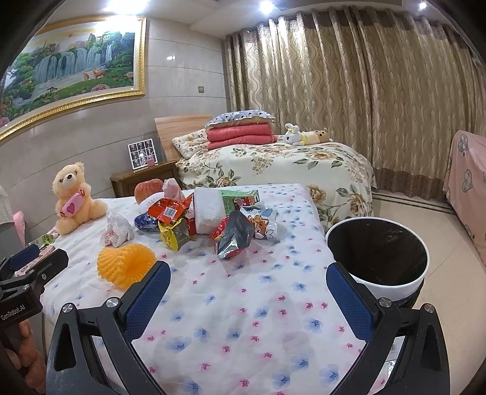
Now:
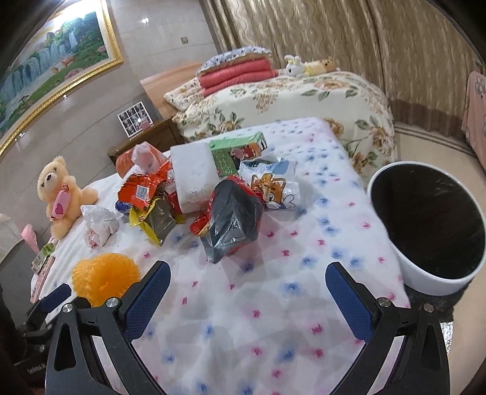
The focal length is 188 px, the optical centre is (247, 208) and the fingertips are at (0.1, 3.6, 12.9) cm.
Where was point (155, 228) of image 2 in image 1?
[176, 238]
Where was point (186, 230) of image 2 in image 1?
[196, 245]
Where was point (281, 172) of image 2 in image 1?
[266, 215]
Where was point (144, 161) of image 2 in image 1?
[171, 192]
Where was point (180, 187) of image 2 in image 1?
[199, 214]
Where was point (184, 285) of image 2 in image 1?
[194, 275]
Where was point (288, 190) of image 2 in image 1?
[270, 226]
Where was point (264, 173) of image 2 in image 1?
[256, 214]
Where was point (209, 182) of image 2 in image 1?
[219, 215]
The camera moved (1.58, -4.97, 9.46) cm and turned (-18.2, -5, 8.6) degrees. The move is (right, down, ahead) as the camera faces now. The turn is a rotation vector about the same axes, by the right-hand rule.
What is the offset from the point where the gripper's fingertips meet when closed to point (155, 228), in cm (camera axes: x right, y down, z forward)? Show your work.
Match in image 1: (176, 238)
Lens distortion: small
With the camera's turn undone = (176, 238) rotated by (18.2, 5, -8.6) degrees = (195, 187)
Parallax in y = 187 - 228 = -41 px
Pixels from centre = 187 - 208 = -21 px
Depth = (focal length × move down - pixels from centre × move ahead) / parallax = (188 × (-4.97) - (-21) × 9.46) / (-41) = (-934.36 - (-198.66)) / (-41) = -735.7 / (-41) = 17.9 cm
Right of the camera ≈ -9.6 cm
Down from the camera ≈ 2.1 cm
Offset = (right, down, depth) - fingertips = (-9.6, 2.1, 17.9) - (0.1, 3.6, 12.9) = (-9.7, -1.5, 5.0) cm
Between the fingers? no
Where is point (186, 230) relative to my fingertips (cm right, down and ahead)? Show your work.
Match in image 1: (196, 245)
Lens distortion: small
With the camera's turn undone = (196, 245) rotated by (18.2, 5, -8.6) degrees = (215, 191)
Parallax in y = 191 - 230 = -39 px
Pixels from centre = 191 - 208 = -17 px
Depth = (focal length × move down - pixels from centre × move ahead) / parallax = (188 × (-4.97) - (-17) × 9.46) / (-39) = (-934.36 - (-160.82)) / (-39) = -773.54 / (-39) = 19.8 cm
Right of the camera ≈ -6.6 cm
Down from the camera ≈ 2.4 cm
Offset = (right, down, depth) - fingertips = (-6.6, 2.4, 19.8) - (0.1, 3.6, 12.9) = (-6.7, -1.2, 6.9) cm
Between the fingers? no
